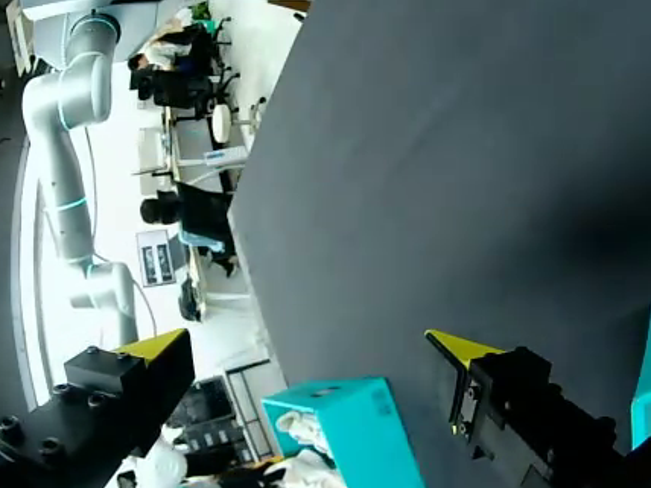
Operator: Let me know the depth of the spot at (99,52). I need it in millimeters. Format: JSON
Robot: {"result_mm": 430}
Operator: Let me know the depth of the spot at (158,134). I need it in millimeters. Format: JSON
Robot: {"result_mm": 3485}
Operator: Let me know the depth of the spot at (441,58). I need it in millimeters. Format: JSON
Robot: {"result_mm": 309}
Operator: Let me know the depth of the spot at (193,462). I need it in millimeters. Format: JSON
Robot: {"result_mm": 1785}
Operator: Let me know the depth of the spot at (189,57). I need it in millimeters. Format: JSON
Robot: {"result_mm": 3075}
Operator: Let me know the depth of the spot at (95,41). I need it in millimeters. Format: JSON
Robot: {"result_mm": 429}
